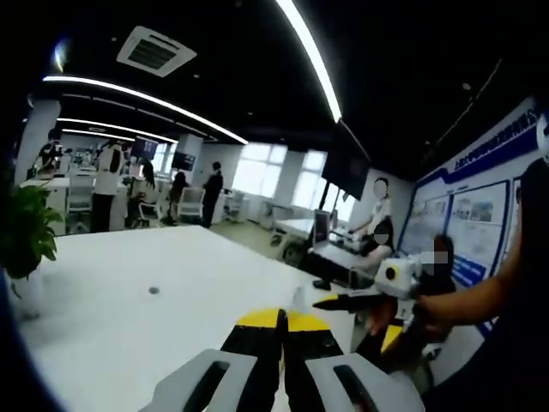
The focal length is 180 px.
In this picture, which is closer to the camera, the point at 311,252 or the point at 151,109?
the point at 311,252

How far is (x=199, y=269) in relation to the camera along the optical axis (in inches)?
26.45

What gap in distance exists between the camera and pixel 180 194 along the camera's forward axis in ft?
9.228

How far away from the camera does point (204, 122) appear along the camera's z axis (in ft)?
11.725

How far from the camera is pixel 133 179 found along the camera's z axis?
7.450 ft

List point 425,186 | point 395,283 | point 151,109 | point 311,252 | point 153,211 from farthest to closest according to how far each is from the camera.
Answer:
1. point 151,109
2. point 425,186
3. point 153,211
4. point 311,252
5. point 395,283

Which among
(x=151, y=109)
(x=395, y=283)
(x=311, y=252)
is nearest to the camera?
(x=395, y=283)

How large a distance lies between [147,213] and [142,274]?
2283mm

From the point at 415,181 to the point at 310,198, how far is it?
2.785m

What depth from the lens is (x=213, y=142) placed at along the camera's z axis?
548.7 cm

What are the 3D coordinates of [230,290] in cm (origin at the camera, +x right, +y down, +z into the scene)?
(-19.2, 24.5, 60.5)

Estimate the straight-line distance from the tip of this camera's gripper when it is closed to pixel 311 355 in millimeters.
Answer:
69

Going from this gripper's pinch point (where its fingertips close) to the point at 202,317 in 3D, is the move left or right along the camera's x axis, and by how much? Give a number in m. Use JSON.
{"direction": "left", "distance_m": 0.225}

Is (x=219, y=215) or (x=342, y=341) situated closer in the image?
(x=342, y=341)

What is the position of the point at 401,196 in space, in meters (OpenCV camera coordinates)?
(2.738, -0.597, 3.524)

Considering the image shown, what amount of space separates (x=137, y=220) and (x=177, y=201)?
84.4cm

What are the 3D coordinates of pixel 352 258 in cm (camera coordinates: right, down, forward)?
(44.0, 23.1, 109.1)

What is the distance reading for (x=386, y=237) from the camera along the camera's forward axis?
1.689 m

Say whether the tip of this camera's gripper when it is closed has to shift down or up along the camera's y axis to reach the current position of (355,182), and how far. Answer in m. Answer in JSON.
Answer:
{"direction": "up", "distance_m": 0.319}

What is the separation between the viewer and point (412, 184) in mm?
3493

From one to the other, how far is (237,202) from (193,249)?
12.405 feet

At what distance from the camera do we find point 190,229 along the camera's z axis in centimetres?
110.4

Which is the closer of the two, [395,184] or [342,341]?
[342,341]

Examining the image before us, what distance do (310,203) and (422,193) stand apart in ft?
8.784

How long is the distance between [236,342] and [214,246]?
974mm

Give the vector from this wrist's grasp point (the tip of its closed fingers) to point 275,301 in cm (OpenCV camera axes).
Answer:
(-2.6, 23.7, 49.4)

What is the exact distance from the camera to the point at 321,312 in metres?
0.609
